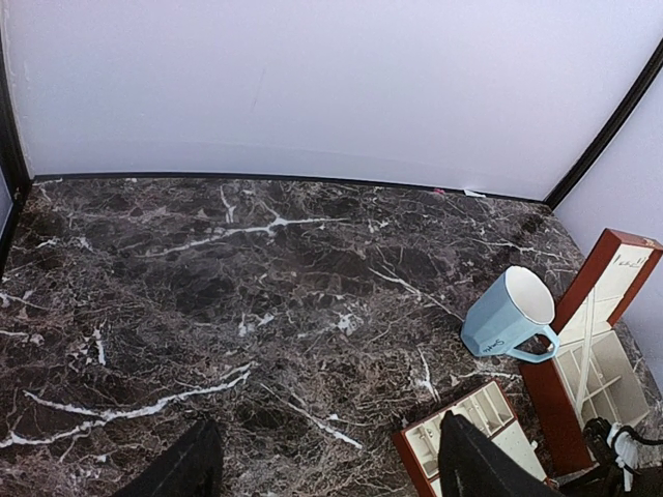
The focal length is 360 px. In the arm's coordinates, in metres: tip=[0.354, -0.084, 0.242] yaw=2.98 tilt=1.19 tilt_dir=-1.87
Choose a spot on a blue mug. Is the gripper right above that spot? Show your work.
Blue mug: at (514, 311)
Going straight down, the gripper lands at: (244, 488)
Offset right in the image ≈ 0.254 m
Offset up in the image ≈ 0.160 m
Image right, in the arm's axes = (cos(yaw), sin(yaw)) = (cos(2.98), sin(2.98)) = (-0.987, 0.161)
Image up, in the arm's axes = (-sin(yaw), cos(yaw)) = (-0.161, -0.987)
Move = offset right × image right + offset up × image up = 0.254 × (-0.987, 0.161) + 0.160 × (-0.161, -0.987) = (-0.276, -0.117) m
Goal = tip + move = (0.354, -0.084) + (-0.276, -0.117) = (0.078, -0.201) m
Length of the move = √((-0.276)² + (-0.117)²) = 0.300 m
Lined up (within 0.02 m)? 0.300 ≥ 0.02, so no
